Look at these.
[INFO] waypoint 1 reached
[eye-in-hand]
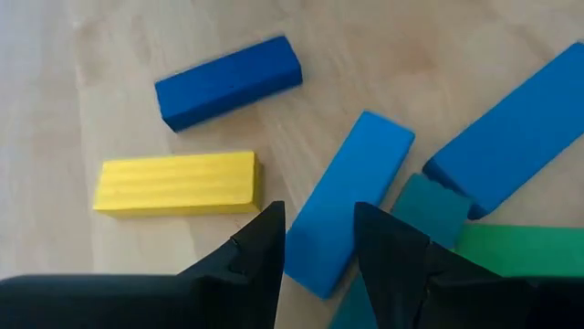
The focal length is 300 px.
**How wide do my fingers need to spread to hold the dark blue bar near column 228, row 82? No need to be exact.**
~3 cm.

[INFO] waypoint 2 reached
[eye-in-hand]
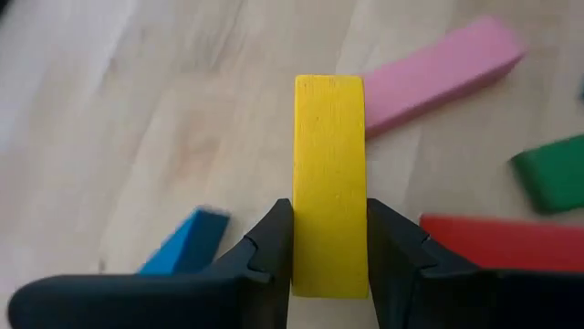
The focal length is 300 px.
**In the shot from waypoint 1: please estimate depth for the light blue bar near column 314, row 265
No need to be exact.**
~11 cm.

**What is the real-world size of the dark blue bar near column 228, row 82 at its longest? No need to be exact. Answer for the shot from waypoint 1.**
~7 cm.

